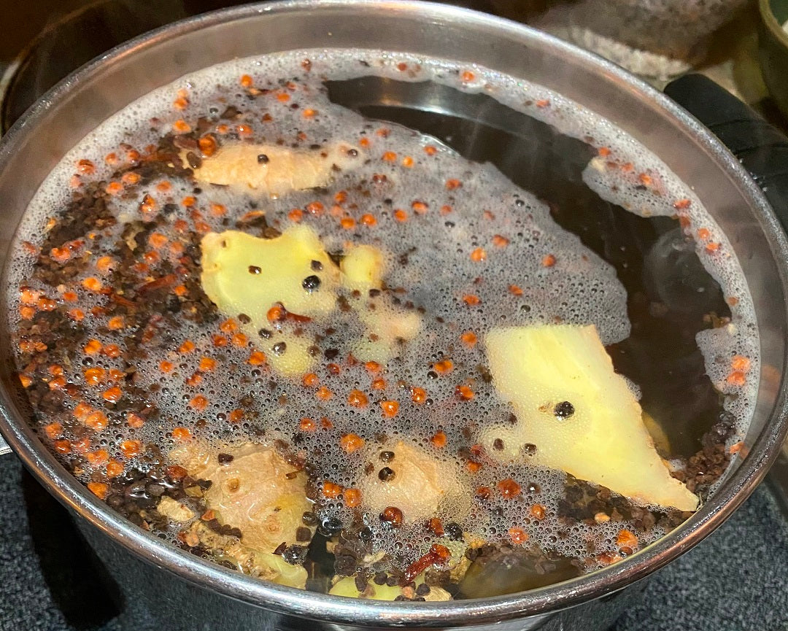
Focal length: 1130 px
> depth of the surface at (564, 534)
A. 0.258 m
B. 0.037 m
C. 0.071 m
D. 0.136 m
A. 0.258 m
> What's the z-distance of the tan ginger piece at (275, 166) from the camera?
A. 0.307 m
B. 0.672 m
A. 0.307 m
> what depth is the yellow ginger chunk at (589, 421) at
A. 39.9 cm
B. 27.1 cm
B. 27.1 cm
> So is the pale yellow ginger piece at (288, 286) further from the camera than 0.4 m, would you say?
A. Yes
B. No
B. No
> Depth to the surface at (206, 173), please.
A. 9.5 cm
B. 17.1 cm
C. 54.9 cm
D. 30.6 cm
D. 30.6 cm
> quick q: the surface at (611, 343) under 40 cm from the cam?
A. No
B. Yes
B. Yes
